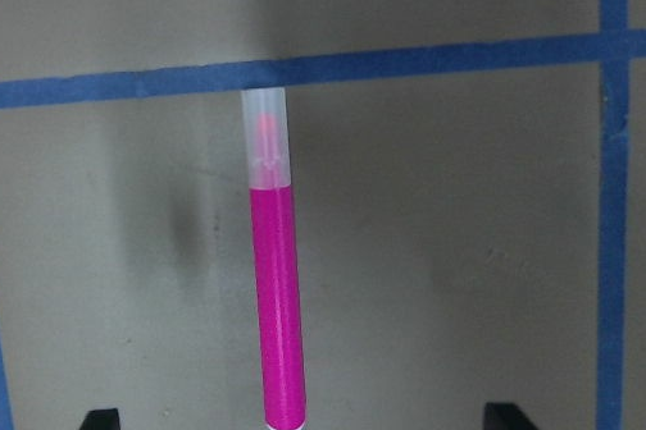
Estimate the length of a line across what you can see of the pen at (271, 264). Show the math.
Physical size ≈ 1.5 cm
Edges: (255, 266), (296, 263)
Apparent size = sqrt((296 - 255)^2 + (266 - 263)^2) = 41 px
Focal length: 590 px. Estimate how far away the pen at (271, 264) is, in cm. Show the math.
Depth = focal length * physical size / apparent size = 590 * 1.5 / 41 = 21.6 cm
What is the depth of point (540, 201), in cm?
21.9
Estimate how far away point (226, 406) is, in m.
0.238
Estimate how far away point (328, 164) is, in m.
0.219
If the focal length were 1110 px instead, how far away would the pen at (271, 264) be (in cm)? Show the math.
Depth = focal length * physical size / apparent size = 1110 * 1.5 / 41 = 40.6 cm
